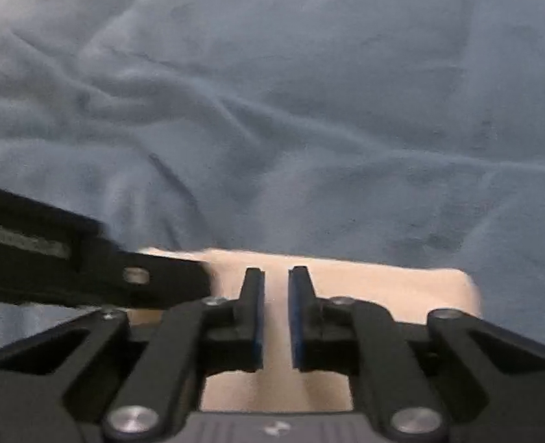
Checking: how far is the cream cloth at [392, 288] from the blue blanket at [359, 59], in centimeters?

19.8 centimeters

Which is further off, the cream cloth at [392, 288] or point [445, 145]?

point [445, 145]

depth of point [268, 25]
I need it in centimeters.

34.9 centimeters

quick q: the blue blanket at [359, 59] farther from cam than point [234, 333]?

yep

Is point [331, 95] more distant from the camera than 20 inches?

nope

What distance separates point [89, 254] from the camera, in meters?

0.120 meters

